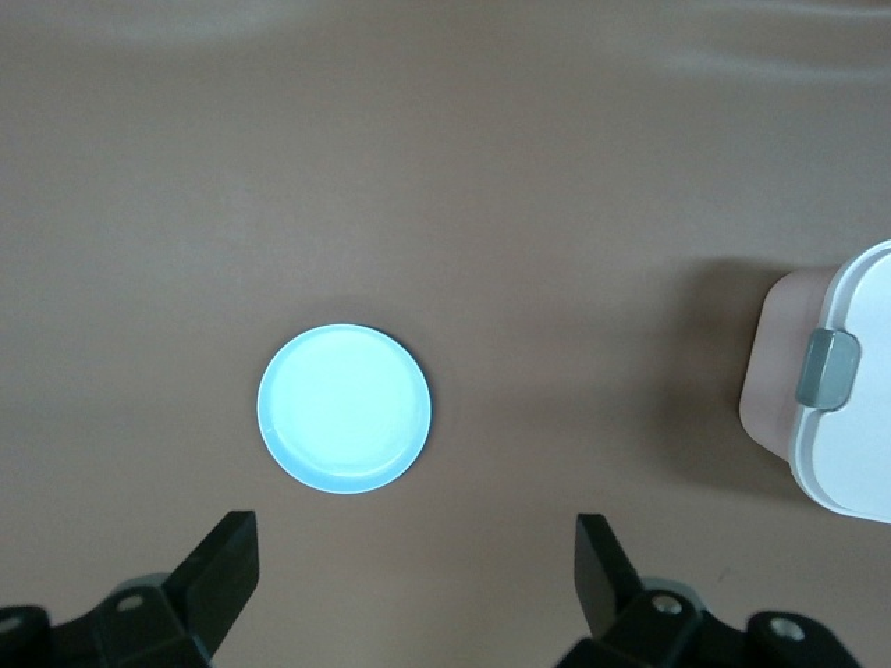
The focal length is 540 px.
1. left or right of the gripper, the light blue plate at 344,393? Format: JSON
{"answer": "left"}
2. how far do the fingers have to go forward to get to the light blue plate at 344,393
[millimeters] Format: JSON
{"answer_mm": 426}
